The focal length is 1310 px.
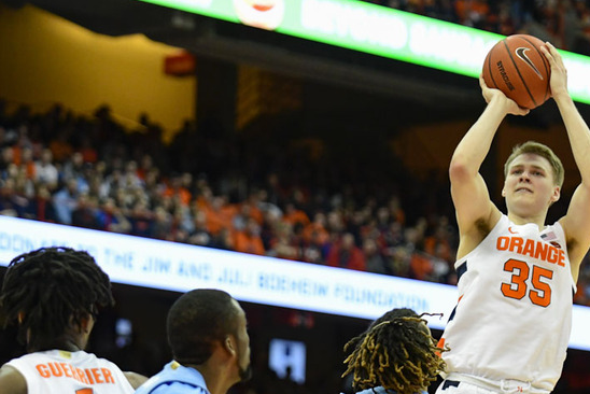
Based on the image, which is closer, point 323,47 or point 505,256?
point 505,256

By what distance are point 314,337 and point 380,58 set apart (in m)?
5.58

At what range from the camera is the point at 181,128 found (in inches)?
879

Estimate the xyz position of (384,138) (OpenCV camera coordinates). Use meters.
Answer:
(1.75, -1.14, 25.47)

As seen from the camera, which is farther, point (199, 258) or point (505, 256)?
point (199, 258)

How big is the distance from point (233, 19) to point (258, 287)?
156 inches

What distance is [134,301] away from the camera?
21059 mm

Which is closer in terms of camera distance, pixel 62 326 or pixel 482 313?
pixel 62 326

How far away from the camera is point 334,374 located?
20771 millimetres

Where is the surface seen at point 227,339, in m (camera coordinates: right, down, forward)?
(-0.19, 0.41, 3.77)

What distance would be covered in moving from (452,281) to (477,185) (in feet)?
43.7

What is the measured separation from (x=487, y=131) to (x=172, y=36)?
13.9m

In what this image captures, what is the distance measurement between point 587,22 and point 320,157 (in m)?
5.04

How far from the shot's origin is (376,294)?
1778 centimetres

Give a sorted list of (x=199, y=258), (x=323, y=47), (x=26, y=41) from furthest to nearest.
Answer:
(x=26, y=41), (x=323, y=47), (x=199, y=258)

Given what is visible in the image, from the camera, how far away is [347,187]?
2053 centimetres

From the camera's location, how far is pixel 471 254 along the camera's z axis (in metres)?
5.41

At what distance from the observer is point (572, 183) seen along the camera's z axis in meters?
26.3

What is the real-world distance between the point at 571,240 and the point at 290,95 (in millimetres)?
19209

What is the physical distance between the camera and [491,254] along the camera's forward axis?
535cm

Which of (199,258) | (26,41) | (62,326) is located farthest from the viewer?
(26,41)

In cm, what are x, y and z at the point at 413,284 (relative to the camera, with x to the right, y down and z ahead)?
(165, 122, 1807)

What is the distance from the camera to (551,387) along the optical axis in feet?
17.6
